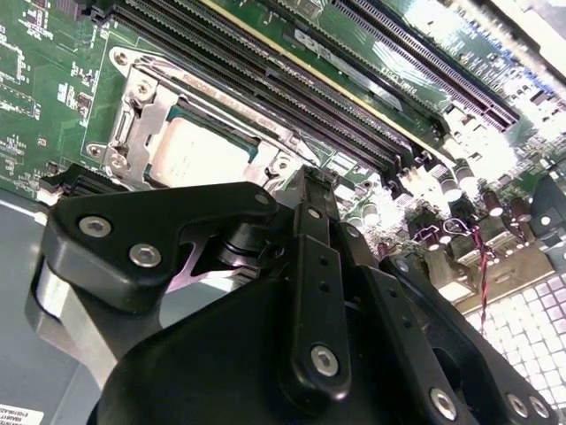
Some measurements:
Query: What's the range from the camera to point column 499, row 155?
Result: Its depth is about 16.2 centimetres.
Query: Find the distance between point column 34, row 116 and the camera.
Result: The camera is 16.6 centimetres from point column 34, row 116.
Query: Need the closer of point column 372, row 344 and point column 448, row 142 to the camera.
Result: I'd say point column 372, row 344.
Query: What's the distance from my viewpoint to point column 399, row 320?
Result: Approximately 8.2 centimetres.
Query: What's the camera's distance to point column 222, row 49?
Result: 13.3 centimetres.
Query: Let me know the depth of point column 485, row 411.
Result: It's roughly 7.8 centimetres from the lens.
